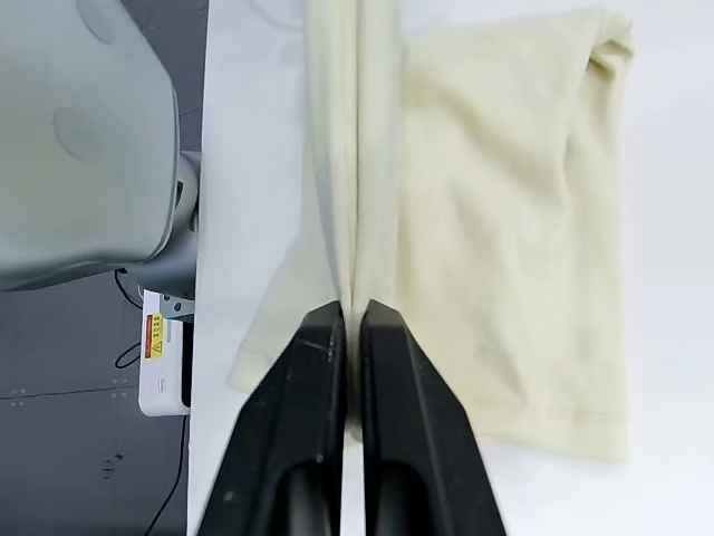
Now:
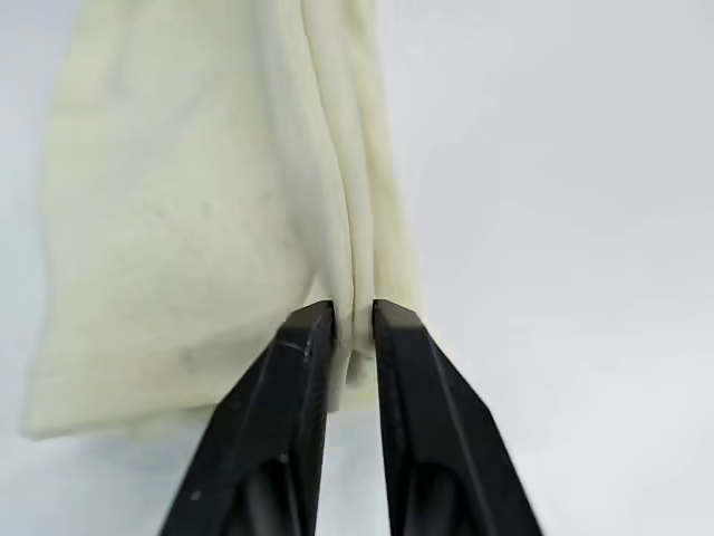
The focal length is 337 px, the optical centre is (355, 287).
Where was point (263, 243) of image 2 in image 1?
[492, 299]
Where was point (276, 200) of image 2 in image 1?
[511, 268]
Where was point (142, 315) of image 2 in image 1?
hidden
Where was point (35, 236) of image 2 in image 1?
[297, 238]
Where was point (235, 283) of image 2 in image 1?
[461, 323]
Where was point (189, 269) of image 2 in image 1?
[420, 300]
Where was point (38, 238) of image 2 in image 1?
[300, 241]
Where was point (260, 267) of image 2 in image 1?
[486, 317]
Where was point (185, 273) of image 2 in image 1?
[417, 302]
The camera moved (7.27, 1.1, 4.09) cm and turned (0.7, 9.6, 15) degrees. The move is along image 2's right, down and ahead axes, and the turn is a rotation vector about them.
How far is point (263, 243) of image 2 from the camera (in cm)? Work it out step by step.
Match in image 1: (492, 299)
Lens distortion: small
Without the rotation = (492, 299) rotated by (-0.7, -9.6, -15) degrees = (429, 275)
Shift in x = 429 - 263 = 166 px
Pixels from centre = 429 - 355 = 74 px
Depth = (focal length × move right - pixels from centre × move ahead) / shift = (337 × 7.27 - 74 × 4.09) / 166 = (2449.99 - 302.66) / 166 = 2147.33 / 166 = 12.9 cm
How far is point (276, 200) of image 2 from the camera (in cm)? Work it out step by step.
Match in image 1: (511, 268)
Lens distortion: small
Without the rotation = (511, 268) rotated by (-0.7, -9.6, -15) degrees = (438, 243)
Shift in x = 438 - 276 = 162 px
Pixels from centre = 438 - 355 = 83 px
Depth = (focal length × move right - pixels from centre × move ahead) / shift = (337 × 7.27 - 83 × 4.09) / 162 = (2449.99 - 339.47) / 162 = 2110.52 / 162 = 13.0 cm
